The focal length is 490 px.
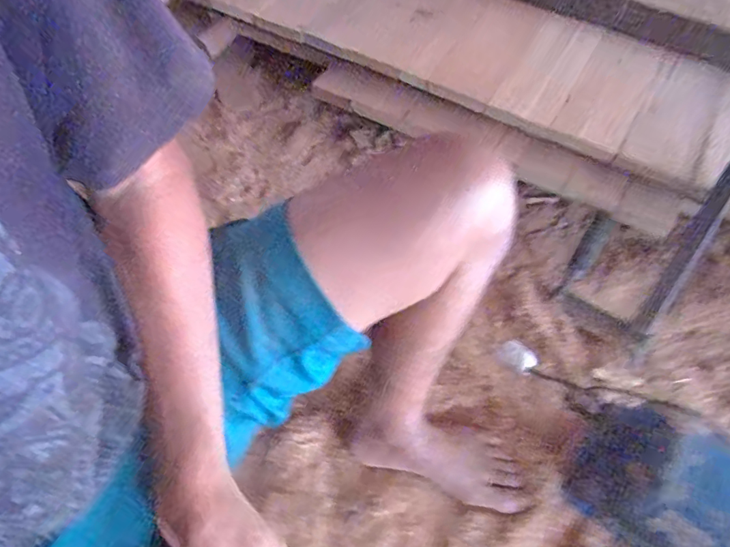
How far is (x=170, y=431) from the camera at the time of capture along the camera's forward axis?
348 millimetres

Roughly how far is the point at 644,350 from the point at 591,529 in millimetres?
268

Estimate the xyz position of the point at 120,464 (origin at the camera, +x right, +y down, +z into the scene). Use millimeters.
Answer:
(-163, 127, 333)

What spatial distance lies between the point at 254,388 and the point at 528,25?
0.834 m

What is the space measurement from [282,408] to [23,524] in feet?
0.756

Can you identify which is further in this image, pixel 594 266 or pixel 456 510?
pixel 594 266

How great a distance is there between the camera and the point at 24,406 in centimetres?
25.2

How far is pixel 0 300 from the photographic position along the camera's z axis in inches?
8.69

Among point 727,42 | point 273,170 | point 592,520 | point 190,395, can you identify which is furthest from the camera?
point 273,170

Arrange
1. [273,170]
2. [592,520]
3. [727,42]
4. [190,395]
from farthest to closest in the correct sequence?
[273,170] > [727,42] > [592,520] > [190,395]

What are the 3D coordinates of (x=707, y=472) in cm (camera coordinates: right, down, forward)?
(34.1, 19.8, 49.0)

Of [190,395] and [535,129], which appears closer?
[190,395]

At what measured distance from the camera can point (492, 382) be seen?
71.4cm

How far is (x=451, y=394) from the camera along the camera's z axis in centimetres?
71.3

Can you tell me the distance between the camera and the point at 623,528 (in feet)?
1.930

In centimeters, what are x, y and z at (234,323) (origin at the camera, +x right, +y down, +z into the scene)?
(-11.4, 4.4, 43.3)

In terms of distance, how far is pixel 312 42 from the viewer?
2.850 ft

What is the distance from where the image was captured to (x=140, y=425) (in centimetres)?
34.5

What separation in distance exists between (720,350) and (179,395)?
0.763 metres

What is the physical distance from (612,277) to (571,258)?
0.234ft

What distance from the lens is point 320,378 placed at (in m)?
0.482

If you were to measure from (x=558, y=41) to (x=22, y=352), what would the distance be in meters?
0.949

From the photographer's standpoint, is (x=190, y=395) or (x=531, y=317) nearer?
(x=190, y=395)
